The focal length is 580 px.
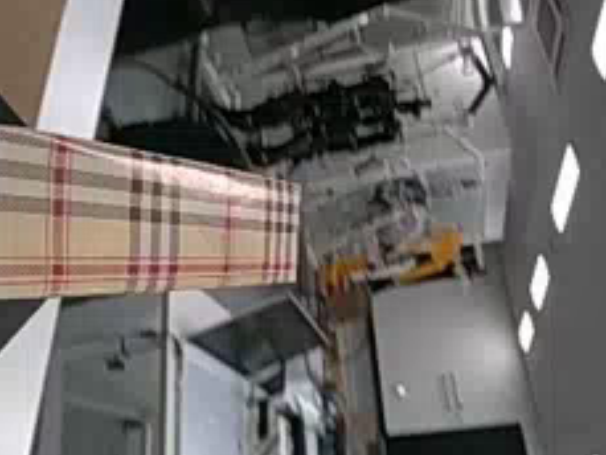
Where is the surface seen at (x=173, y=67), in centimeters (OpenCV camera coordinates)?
(-71.3, -88.1, 312.8)

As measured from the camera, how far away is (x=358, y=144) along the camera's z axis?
3.471 metres

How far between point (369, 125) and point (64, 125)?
275.3 centimetres

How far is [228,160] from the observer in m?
1.468

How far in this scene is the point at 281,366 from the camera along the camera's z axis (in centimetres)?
139.7

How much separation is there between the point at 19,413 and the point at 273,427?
899 millimetres

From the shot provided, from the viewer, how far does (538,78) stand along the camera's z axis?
5762 mm

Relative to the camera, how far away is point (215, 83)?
351.2 cm

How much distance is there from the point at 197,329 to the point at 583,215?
16.120ft

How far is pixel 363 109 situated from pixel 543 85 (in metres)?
3.326

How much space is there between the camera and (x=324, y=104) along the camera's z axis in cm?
313.0

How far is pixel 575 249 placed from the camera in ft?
18.521

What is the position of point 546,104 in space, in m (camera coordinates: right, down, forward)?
(2.431, -1.235, 5.756)

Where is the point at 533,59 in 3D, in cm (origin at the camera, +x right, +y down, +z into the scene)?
(233.3, -170.9, 582.8)

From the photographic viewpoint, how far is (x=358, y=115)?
3213mm

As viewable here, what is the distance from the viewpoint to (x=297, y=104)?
10.277ft
